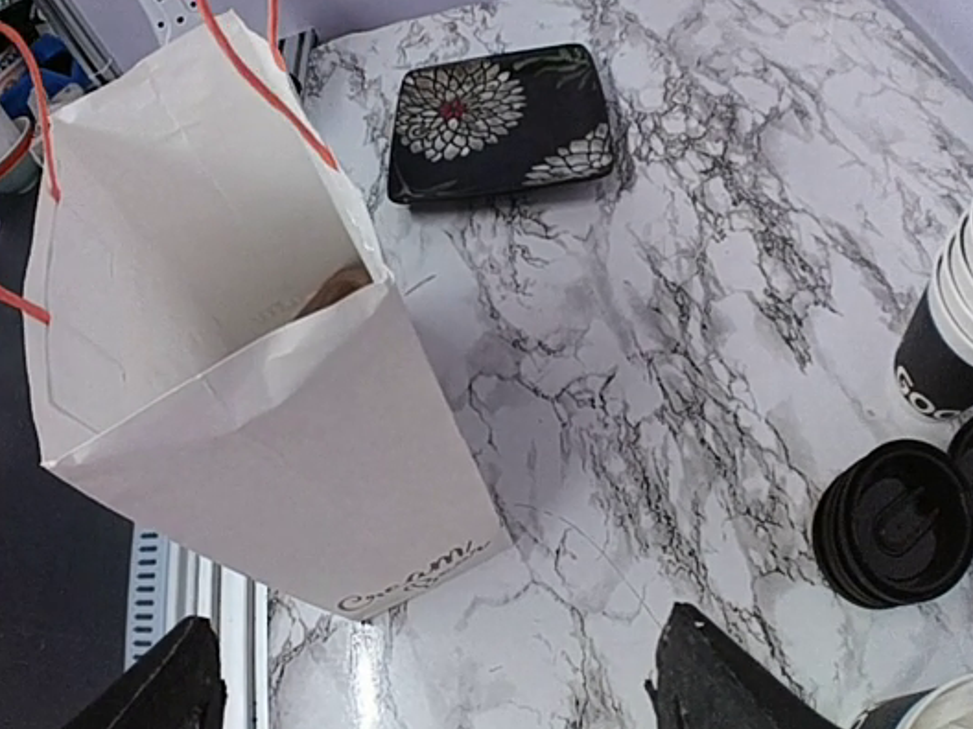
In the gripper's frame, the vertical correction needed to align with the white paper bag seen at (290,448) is 3 cm down.
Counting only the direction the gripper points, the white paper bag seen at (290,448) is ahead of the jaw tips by 9 cm.
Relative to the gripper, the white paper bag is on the left.
